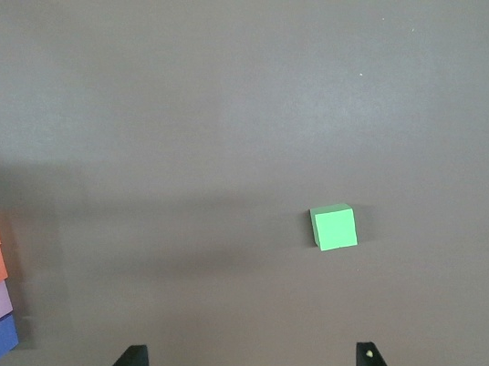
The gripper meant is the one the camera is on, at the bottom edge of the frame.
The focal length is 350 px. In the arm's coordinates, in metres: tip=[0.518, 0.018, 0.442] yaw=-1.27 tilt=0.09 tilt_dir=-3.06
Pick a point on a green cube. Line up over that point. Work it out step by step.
Green cube: at (334, 223)
Where the gripper would land: (272, 203)
Offset right in the picture ≈ 0.096 m
Offset up in the picture ≈ -0.025 m
Picture right, in the arm's axes = (cos(yaw), sin(yaw)) = (cos(-1.27), sin(-1.27)) = (0.296, -0.955)
Picture up, in the arm's axes = (-sin(yaw), cos(yaw)) = (0.955, 0.296)
Move = offset right × picture right + offset up × picture up = 0.096 × (0.296, -0.955) + (-0.025) × (0.955, 0.296) = (0.005, -0.099) m
Target = tip + move = (0.518, 0.018) + (0.005, -0.099) = (0.523, -0.081) m
Distance to move = √(0.005² + (-0.099)²) = 0.099 m
Already lined up (within 0.02 m)? 0.099 ≥ 0.02, so no
